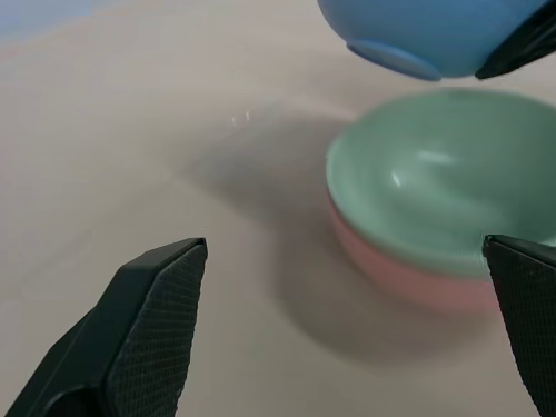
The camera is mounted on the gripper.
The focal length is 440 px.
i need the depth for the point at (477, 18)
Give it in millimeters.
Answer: 183
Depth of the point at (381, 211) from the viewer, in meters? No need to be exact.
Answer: 0.26
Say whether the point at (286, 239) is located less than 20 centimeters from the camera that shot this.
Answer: Nope
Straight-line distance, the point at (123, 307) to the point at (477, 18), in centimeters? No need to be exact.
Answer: 19
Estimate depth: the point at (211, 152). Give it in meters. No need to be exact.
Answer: 0.35
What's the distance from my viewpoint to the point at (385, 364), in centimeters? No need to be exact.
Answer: 21
